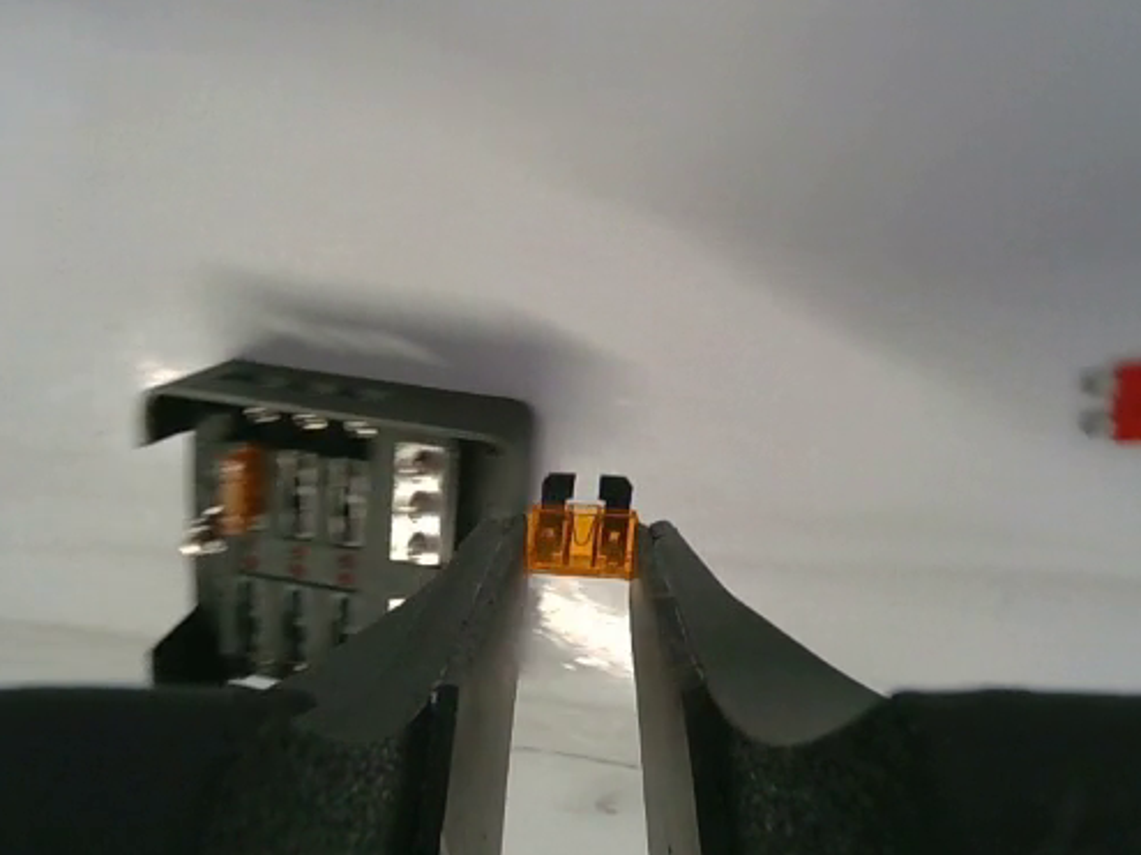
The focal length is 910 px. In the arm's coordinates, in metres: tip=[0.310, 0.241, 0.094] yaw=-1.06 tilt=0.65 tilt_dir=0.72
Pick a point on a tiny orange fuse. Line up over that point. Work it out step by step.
Tiny orange fuse: pixel (575, 538)
Spot straight below the gripper: (560, 537)
Offset right in the image ~ 0.003 m
Offset up in the image ~ 0.002 m
Image right, in the arm's axes = (cos(yaw), sin(yaw)) = (cos(-1.06), sin(-1.06)) = (0.489, -0.872)
Image up, in the arm's axes = (-sin(yaw), cos(yaw)) = (0.872, 0.489)
Move = offset right * image right + offset up * image up = 0.003 * (0.489, -0.872) + 0.002 * (0.872, 0.489) = (0.003, -0.002) m
New position = tip + move = (0.310, 0.241) + (0.003, -0.002) = (0.313, 0.239) m
Distance to move = sqrt(0.003**2 + (-0.002)**2) = 0.004 m
Lined up already (within 0.02 m)? 0.004 < 0.02, so yes
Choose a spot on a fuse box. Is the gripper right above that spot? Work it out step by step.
Fuse box: pixel (339, 485)
Spot straight below the gripper: (560, 537)
Offset right in the image ~ -0.062 m
Offset up in the image ~ -0.011 m (measured in the arm's xy plane; from this camera angle, the point appears above the landing spot)
Image right, in the arm's axes = (cos(yaw), sin(yaw)) = (cos(-1.06), sin(-1.06)) = (0.489, -0.872)
Image up, in the arm's axes = (-sin(yaw), cos(yaw)) = (0.872, 0.489)
Move = offset right * image right + offset up * image up = -0.062 * (0.489, -0.872) + (-0.011) * (0.872, 0.489) = (-0.040, 0.049) m
New position = tip + move = (0.310, 0.241) + (-0.040, 0.049) = (0.270, 0.290) m
Distance to move = sqrt((-0.040)**2 + 0.049**2) = 0.063 m
Lined up (within 0.02 m)? 0.063 >= 0.02, so no
